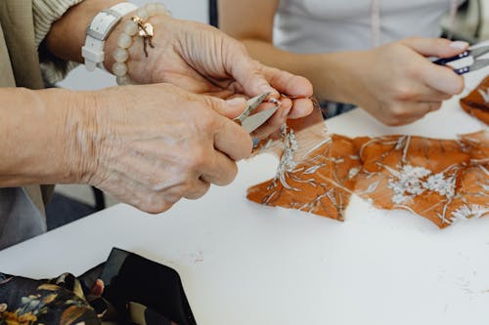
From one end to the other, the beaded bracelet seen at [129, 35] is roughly three inches.
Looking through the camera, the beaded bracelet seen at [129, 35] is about twenty-five inches away.
